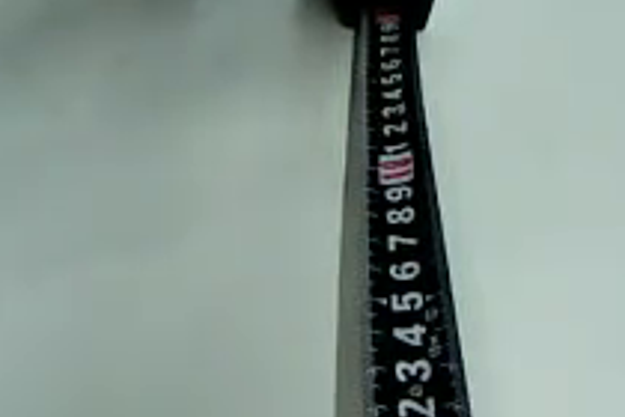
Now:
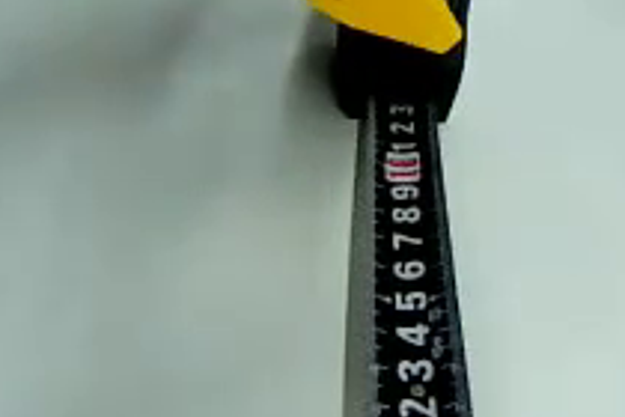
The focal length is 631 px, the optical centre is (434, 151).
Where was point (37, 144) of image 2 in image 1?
[85, 53]
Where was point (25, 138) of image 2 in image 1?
[73, 49]
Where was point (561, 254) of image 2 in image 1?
[520, 122]
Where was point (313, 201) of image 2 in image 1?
[322, 84]
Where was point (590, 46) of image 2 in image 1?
out of view
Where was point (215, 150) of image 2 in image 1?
[240, 52]
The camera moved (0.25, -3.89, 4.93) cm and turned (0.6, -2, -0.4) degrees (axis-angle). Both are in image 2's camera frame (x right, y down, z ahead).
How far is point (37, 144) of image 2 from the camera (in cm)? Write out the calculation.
Match in image 1: (85, 53)
Lens distortion: too large to triangulate
Estimated depth ≈ 20.0 cm
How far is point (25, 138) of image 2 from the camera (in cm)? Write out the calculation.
Match in image 1: (73, 49)
Lens distortion: too large to triangulate
Estimated depth ≈ 20.1 cm
